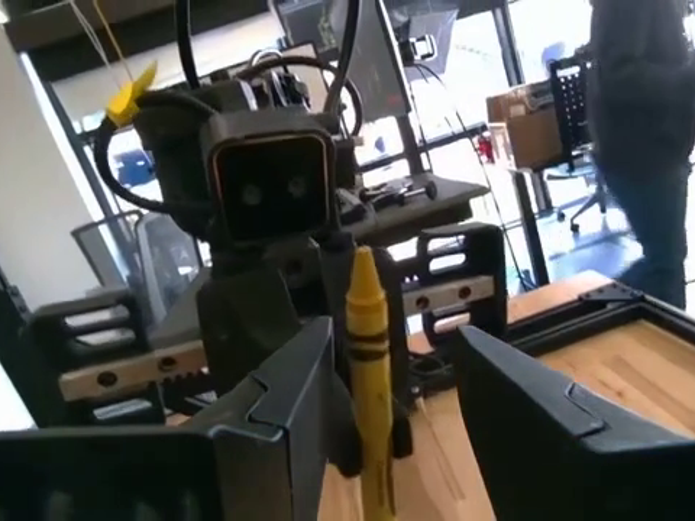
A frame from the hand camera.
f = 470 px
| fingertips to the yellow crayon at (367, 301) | 0.8 in |
